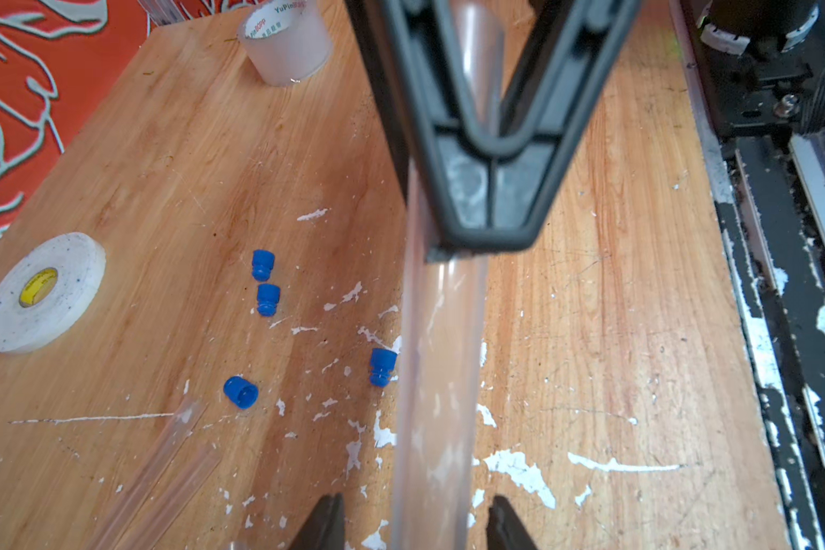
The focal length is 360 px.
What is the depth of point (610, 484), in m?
0.18
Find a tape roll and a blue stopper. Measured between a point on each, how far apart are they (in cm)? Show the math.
Tape roll: at (283, 34), depth ≈ 38.2 cm
Blue stopper: at (262, 257), depth ≈ 28.9 cm
Gap in the image plane ≈ 23.6 cm
Depth gap = 38.2 − 28.9 = 9.3 cm
Distance = √(gap in the image plane² + depth gap²) = √(23.6² + 9.3²) = 25.4 cm
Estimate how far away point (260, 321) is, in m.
0.28
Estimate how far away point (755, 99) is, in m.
0.24
